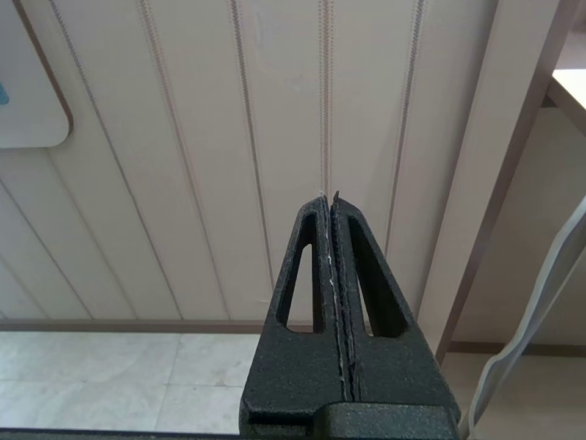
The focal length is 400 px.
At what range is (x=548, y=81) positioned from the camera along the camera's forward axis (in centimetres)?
37.5

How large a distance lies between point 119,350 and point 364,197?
70.0 cm

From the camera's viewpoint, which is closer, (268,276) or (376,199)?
(376,199)

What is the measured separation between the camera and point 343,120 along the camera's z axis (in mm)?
610

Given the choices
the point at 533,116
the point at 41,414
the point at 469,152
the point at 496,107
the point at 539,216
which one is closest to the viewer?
the point at 533,116

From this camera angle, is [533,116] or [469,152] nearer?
[533,116]

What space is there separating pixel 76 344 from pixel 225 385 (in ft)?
1.317

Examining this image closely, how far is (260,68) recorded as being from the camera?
563mm

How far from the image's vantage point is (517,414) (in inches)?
33.76

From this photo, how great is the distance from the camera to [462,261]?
59.3 cm

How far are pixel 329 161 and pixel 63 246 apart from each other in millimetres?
576

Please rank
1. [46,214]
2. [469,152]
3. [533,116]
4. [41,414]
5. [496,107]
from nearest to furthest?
[533,116], [496,107], [469,152], [46,214], [41,414]

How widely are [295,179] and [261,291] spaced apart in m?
0.315

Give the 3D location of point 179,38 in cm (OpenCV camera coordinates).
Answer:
(-15.4, -24.6, 54.1)

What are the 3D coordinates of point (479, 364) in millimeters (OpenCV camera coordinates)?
(445, 345, 938)

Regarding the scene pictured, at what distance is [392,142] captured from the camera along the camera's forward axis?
631 mm

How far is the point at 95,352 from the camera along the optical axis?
95.7 centimetres

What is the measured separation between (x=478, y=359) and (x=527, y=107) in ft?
2.438

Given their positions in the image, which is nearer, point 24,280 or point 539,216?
point 539,216

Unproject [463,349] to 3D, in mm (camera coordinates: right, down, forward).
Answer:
(414, 314, 957)

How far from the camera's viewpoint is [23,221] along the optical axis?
0.774m

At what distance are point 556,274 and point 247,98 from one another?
0.451 m

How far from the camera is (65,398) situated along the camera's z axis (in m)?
0.892
